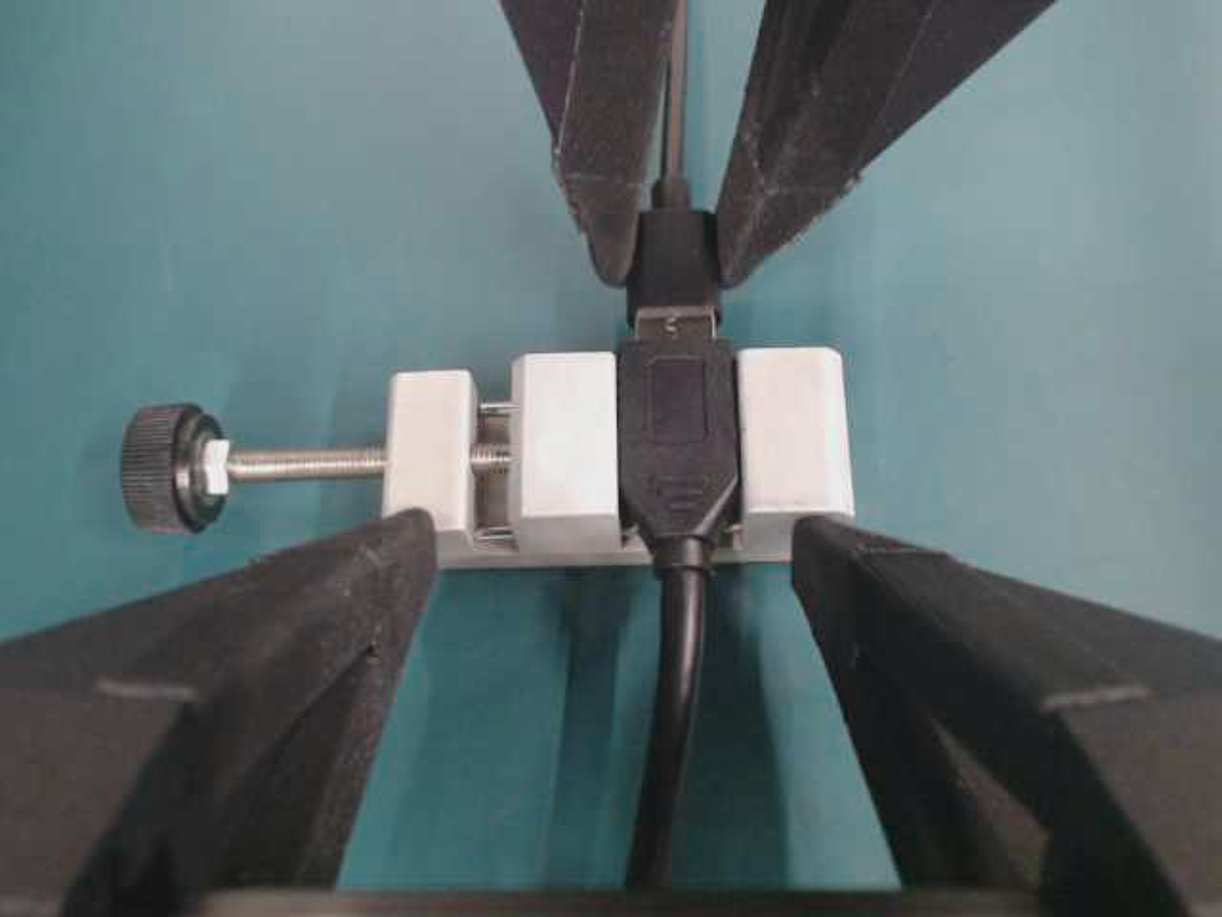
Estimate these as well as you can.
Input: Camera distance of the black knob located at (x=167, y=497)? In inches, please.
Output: Approximately 6.8 inches
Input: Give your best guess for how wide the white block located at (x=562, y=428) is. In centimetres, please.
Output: Approximately 1.4 centimetres
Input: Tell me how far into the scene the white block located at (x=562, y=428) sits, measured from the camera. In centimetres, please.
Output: Approximately 16.7 centimetres
